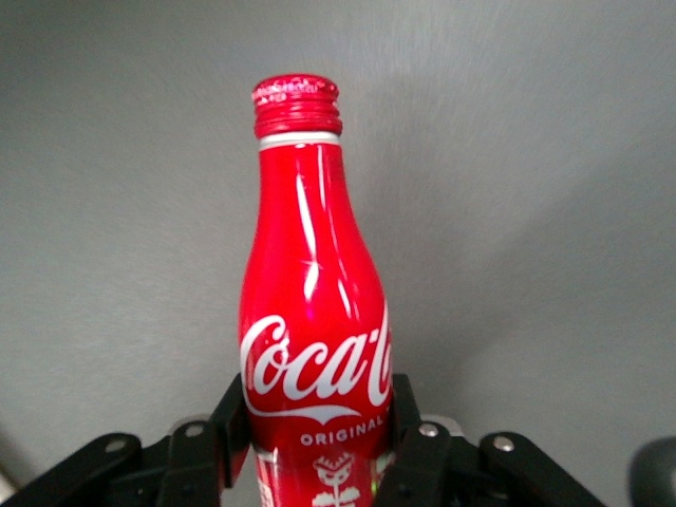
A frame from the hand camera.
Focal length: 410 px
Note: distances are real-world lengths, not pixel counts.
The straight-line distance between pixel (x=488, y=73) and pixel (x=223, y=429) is seven inches.
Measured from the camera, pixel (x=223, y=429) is four inches away.
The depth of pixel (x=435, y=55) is eight inches.
